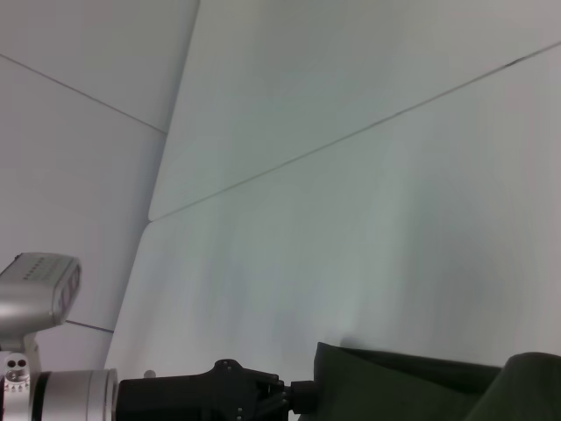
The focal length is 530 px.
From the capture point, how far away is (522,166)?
0.373 m

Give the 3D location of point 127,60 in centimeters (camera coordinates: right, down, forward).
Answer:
(-31.0, -29.8, 104.5)

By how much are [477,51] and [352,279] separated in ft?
0.718

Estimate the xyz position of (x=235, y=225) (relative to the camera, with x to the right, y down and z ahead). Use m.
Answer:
(-0.066, 0.017, 0.683)

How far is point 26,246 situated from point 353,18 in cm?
64.0

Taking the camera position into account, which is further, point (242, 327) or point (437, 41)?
point (242, 327)

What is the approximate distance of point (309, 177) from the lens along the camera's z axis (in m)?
0.581

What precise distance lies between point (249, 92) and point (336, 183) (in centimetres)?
30.9

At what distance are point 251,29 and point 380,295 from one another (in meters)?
0.579

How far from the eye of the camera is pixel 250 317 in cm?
58.2

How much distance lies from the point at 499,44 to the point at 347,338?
0.270m

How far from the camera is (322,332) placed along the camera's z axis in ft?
1.571

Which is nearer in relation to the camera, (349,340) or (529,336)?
(529,336)

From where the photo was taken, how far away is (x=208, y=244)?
73.0 cm

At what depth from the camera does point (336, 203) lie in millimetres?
528

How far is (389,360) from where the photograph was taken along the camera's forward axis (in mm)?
404

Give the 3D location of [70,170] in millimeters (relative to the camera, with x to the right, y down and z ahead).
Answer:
(-382, -74, 948)

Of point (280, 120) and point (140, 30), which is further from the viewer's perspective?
point (140, 30)

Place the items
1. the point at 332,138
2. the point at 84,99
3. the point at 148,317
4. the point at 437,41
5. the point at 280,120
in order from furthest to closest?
1. the point at 84,99
2. the point at 148,317
3. the point at 280,120
4. the point at 332,138
5. the point at 437,41

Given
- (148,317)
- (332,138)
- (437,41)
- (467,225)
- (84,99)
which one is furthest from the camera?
(84,99)

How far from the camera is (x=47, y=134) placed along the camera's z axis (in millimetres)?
939

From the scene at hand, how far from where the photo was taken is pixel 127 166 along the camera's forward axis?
39.53 inches

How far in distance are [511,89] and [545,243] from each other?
0.129 meters
